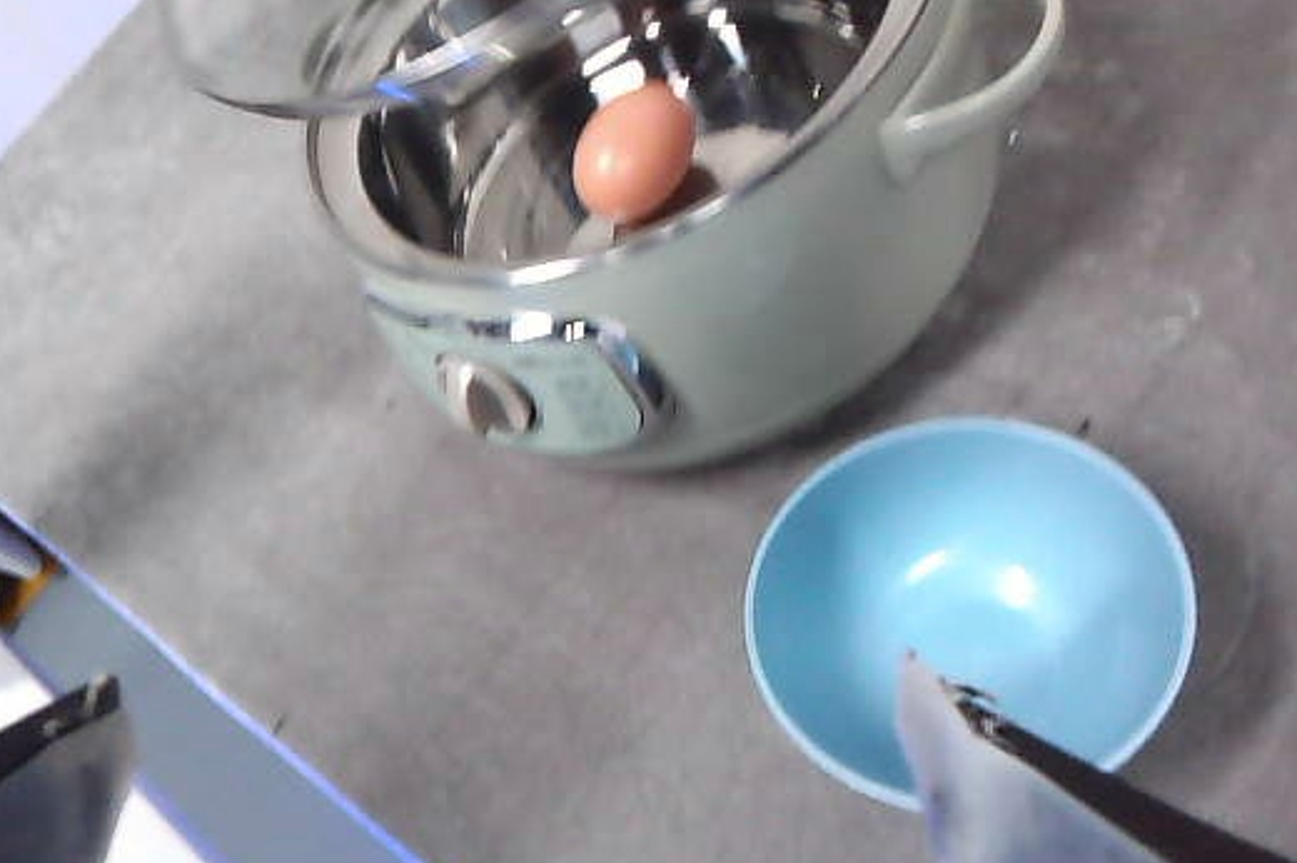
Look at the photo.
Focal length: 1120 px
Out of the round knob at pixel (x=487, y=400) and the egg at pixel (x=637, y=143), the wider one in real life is the egg.
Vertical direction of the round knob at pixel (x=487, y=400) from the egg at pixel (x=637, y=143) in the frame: down
